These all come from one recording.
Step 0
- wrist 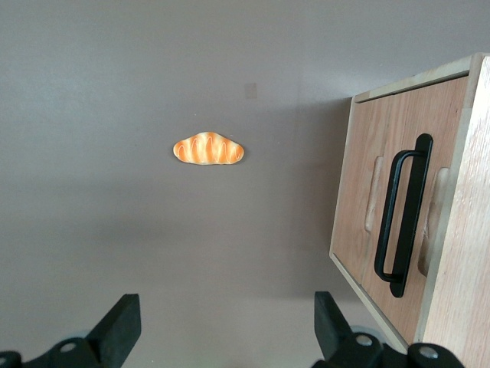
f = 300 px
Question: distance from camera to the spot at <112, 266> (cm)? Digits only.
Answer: 64.6

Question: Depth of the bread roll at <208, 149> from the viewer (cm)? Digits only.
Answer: 56.9

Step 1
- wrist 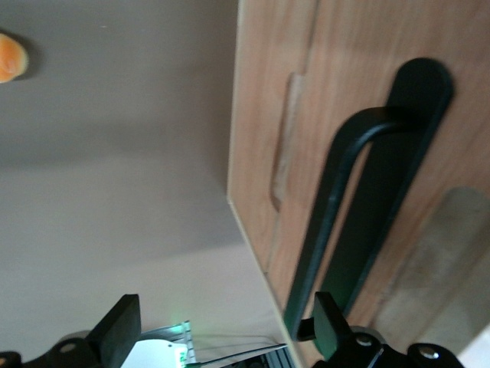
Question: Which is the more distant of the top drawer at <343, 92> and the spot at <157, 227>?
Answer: spot at <157, 227>

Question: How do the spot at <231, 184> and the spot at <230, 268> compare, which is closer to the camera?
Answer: spot at <231, 184>

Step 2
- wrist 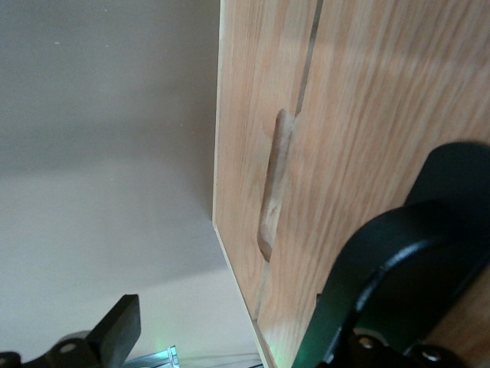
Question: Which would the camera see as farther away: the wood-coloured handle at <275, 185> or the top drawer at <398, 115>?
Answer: wood-coloured handle

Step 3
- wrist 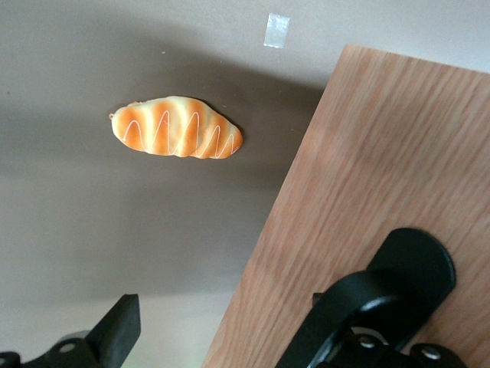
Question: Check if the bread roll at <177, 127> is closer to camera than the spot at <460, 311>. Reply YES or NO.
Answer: NO.

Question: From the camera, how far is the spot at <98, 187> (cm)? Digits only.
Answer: 33.1

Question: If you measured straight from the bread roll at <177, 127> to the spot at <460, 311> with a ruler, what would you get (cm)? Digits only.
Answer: 25.6

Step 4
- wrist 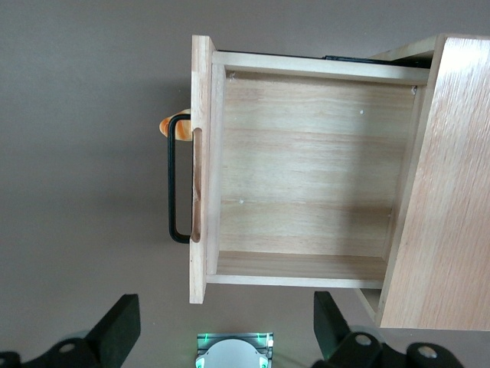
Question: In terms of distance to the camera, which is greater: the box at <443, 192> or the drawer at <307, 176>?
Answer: drawer

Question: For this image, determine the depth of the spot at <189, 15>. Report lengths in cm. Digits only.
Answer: 55.8

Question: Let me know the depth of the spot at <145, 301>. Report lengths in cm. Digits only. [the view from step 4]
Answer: 73.0

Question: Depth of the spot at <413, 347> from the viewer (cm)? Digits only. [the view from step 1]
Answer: 10.0

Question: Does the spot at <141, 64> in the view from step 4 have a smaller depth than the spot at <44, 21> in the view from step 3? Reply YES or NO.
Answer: NO.

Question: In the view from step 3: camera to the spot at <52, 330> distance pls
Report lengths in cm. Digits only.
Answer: 40.8

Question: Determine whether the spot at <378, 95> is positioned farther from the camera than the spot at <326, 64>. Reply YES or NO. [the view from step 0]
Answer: NO.

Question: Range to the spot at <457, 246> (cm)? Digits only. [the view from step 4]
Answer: 34.0

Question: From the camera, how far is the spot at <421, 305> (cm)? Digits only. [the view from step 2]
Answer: 10.1

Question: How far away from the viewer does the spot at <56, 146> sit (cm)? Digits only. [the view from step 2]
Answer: 29.3

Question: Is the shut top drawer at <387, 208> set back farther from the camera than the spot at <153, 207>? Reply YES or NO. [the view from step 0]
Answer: NO.

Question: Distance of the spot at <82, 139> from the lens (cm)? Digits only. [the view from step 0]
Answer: 59.9

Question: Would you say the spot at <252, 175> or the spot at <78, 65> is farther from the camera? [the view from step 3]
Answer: spot at <252, 175>

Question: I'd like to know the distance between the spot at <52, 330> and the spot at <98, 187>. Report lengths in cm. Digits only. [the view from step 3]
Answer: 23.4

